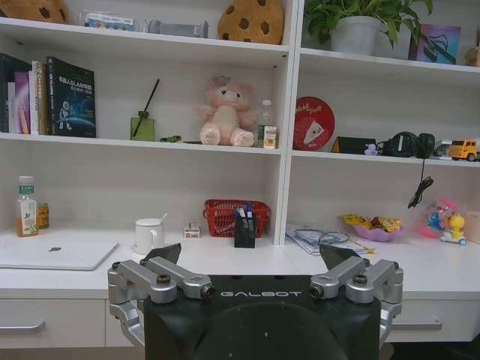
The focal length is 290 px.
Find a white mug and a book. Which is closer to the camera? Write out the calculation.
White mug: pixel (148, 236), depth ~ 88.4 cm
Book: pixel (70, 98), depth ~ 103.5 cm
Depths: 88.4 < 103.5
Closer to the camera: white mug
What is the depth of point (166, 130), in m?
1.20
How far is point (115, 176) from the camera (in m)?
1.21
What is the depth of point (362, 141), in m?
1.19
